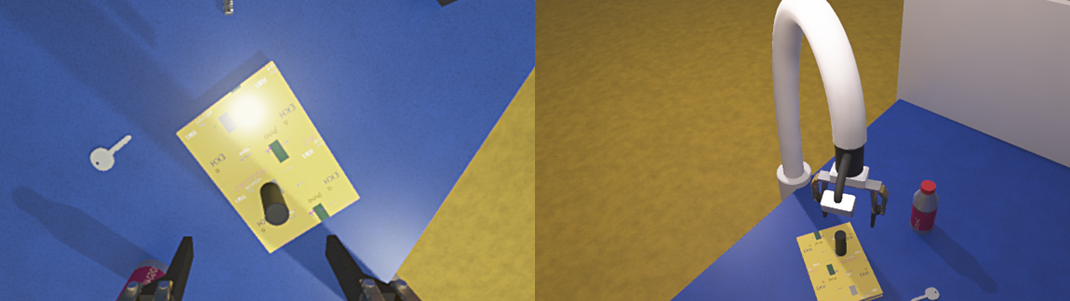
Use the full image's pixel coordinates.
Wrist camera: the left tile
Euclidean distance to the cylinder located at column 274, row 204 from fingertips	82 mm
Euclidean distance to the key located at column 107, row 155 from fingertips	228 mm
